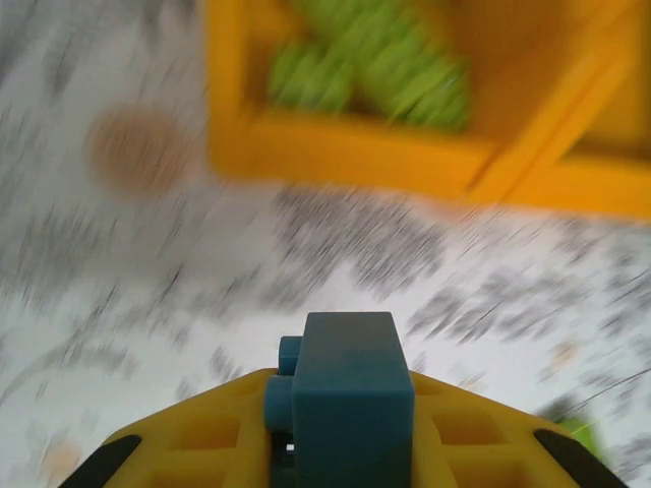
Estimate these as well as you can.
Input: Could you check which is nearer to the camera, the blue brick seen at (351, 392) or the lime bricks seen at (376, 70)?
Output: The blue brick.
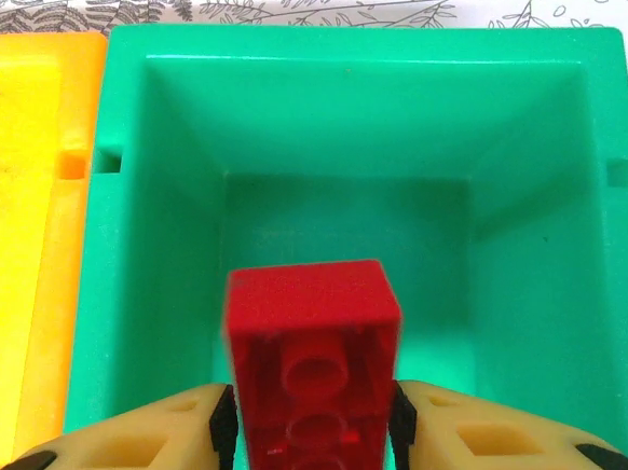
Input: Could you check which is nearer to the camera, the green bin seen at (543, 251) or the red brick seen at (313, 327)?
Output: The red brick.
